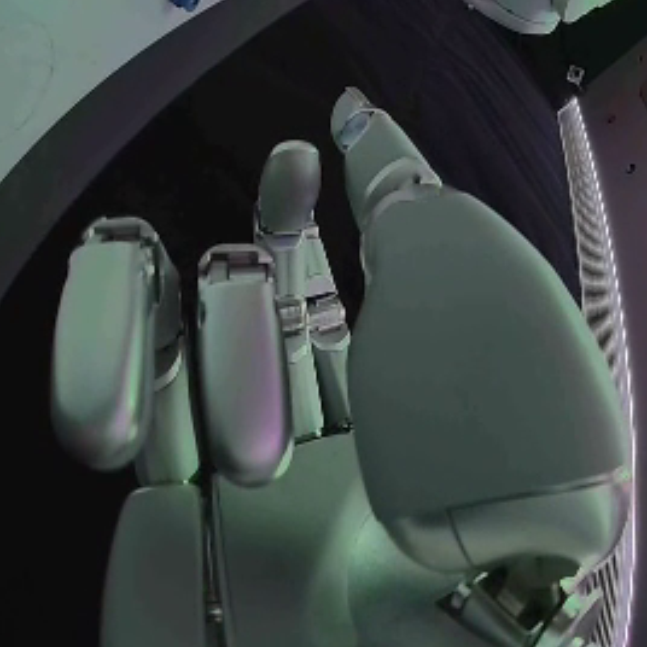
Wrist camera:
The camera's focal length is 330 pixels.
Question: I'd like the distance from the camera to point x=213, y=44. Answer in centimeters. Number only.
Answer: 31.7

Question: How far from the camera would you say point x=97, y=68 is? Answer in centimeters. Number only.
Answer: 17.6

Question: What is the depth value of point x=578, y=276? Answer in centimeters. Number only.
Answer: 147.3

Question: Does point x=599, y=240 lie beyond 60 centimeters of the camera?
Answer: yes

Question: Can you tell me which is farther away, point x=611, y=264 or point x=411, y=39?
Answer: point x=611, y=264

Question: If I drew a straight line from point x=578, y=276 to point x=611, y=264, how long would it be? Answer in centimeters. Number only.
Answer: 21.5

